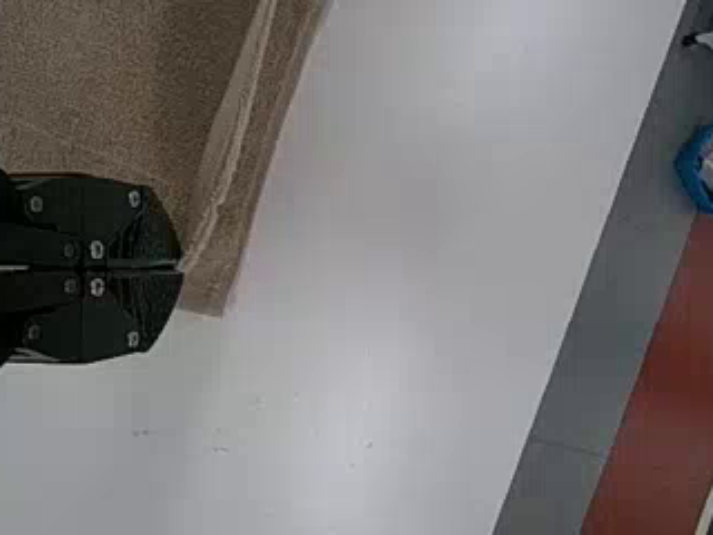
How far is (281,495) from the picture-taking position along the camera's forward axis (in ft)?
1.09

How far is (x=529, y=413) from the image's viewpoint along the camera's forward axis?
1.409 feet

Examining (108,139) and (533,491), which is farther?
(533,491)

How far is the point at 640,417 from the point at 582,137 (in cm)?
190.7

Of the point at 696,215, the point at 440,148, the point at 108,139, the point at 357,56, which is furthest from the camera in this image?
the point at 696,215

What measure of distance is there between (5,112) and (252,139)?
0.404ft

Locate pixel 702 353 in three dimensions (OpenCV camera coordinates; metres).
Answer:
(1.453, 0.360, 2.053)

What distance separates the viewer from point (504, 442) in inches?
16.56

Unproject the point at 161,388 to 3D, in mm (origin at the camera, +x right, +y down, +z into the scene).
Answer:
(-116, 72, 285)

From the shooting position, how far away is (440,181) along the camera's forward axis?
13.83 inches

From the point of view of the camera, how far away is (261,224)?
0.30 metres

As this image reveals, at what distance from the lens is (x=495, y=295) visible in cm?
39.1

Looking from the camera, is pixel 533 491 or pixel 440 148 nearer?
pixel 440 148

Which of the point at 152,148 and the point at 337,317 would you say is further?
the point at 337,317

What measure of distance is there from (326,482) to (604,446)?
1.85m

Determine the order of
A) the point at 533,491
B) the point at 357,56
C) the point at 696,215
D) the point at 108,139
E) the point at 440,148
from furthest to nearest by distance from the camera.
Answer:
1. the point at 696,215
2. the point at 533,491
3. the point at 440,148
4. the point at 357,56
5. the point at 108,139

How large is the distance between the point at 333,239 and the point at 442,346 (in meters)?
0.13

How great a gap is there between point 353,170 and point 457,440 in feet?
0.77

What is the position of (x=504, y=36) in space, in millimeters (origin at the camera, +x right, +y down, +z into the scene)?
(110, -171, 359)

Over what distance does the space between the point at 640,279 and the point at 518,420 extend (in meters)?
1.63

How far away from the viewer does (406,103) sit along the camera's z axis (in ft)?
1.08

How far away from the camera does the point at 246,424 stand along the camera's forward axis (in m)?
0.31

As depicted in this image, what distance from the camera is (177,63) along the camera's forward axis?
0.26 m
